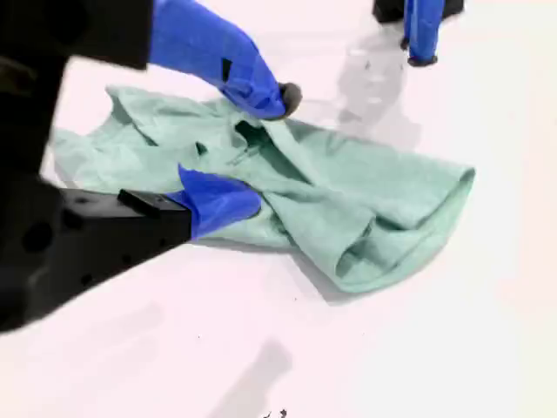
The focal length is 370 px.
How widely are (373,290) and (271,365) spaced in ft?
0.194

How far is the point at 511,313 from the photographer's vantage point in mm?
163

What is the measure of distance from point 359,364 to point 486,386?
0.048 metres

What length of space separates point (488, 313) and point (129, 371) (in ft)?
0.524

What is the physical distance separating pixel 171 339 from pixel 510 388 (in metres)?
0.143

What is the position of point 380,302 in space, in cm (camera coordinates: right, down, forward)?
(3.8, 5.2, 17.4)

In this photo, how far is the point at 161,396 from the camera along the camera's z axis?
16.1 cm

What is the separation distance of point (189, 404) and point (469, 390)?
111 mm

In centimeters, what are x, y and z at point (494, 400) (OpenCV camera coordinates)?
(7.3, 8.1, 14.3)

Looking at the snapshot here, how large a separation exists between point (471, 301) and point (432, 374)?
40 millimetres

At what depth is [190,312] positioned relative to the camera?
18.5 cm

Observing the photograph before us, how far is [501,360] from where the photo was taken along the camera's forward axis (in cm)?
15.2

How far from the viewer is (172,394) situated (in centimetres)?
16.1

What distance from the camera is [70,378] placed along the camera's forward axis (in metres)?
0.173

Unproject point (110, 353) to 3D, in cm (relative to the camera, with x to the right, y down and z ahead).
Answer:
(-8.7, 7.7, 17.8)

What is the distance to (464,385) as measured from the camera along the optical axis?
147mm

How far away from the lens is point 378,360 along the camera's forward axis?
15.7cm

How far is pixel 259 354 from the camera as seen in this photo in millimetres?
166
